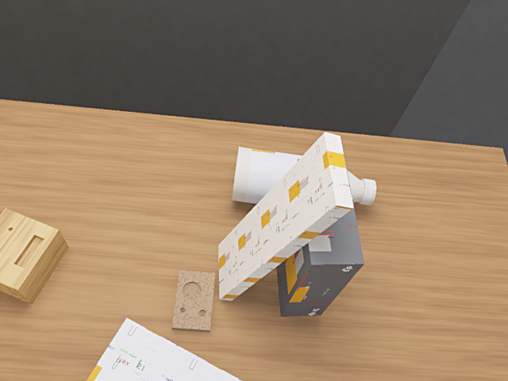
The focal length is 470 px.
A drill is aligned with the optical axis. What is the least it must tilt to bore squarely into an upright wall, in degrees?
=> 59
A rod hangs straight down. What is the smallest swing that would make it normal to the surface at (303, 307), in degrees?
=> 90
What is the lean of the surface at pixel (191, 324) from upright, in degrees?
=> 89
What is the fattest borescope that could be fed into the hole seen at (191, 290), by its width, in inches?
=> 0.8
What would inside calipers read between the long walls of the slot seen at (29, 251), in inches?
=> 0.5
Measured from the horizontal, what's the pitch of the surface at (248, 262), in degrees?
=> 71
